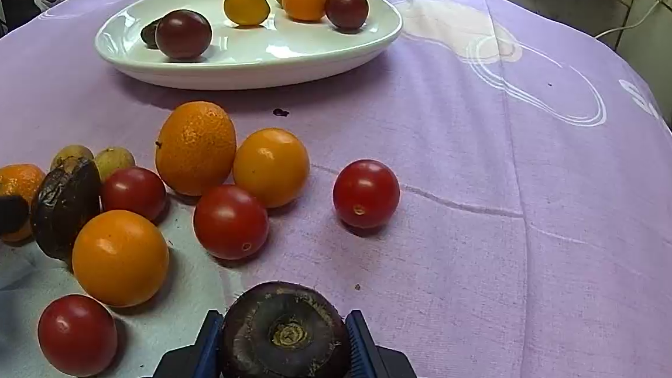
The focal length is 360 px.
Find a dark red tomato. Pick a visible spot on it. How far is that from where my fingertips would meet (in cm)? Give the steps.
Where the fingertips would meet: at (288, 329), depth ~ 12.9 cm
Dark red tomato: at (230, 220), depth ~ 13.4 cm
Forward = object depth - fingertip depth = 13.4 - 12.9 = 0.5 cm
Right of the fingertips ~ -2.2 cm
Down from the fingertips ~ -4.0 cm
Distance = sqrt(forward**2 + right**2 + down**2) = sqrt(0.5**2 + (-2.2)**2 + (-4.0)**2) = 4.6 cm
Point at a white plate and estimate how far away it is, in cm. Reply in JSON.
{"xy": [223, 69], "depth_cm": 18.0}
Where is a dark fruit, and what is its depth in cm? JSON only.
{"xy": [285, 360], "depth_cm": 9.8}
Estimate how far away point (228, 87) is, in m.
0.200
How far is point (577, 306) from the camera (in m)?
0.127
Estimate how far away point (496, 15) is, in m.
0.333
